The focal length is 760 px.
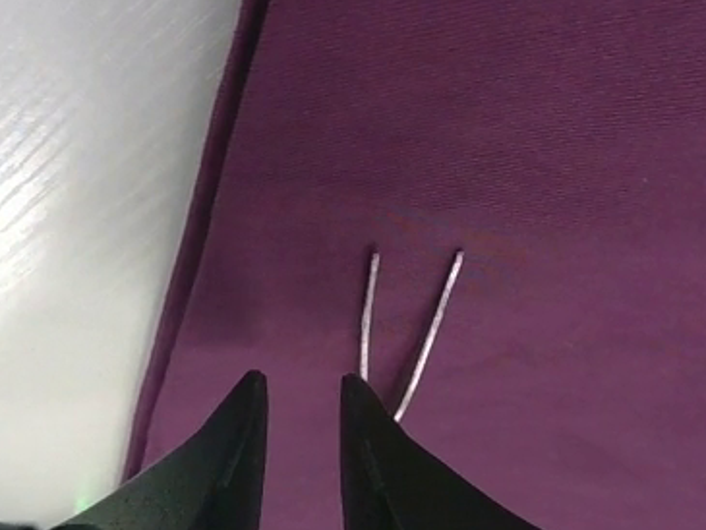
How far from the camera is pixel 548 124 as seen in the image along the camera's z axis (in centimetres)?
11.7

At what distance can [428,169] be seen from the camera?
0.12 meters

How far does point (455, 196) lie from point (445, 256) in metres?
0.01

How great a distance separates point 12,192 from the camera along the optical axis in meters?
0.12

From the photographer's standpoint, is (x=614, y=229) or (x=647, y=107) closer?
(x=647, y=107)

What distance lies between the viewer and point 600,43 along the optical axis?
0.349 ft

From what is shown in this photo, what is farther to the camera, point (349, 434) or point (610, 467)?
point (610, 467)

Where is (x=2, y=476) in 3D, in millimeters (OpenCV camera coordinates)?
(-95, 57, 196)

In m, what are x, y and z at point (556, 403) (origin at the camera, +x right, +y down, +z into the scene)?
(0.049, 0.034, 0.186)

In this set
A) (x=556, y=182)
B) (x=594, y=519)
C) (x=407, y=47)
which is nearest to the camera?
(x=407, y=47)

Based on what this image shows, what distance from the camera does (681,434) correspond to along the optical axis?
0.21 meters

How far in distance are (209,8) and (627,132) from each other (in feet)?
0.22

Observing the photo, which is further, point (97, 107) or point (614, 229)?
point (614, 229)

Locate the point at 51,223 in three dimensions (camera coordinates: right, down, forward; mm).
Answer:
(-51, -7, 125)

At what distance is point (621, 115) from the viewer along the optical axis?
0.383 ft

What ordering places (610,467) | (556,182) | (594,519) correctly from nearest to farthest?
(556,182)
(610,467)
(594,519)

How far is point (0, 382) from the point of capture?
161mm

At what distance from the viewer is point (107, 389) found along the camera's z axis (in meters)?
0.17

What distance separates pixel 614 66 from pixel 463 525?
6.9cm

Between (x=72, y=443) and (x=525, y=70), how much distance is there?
0.466 ft

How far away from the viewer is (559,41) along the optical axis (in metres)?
0.11

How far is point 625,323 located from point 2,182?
12.4cm
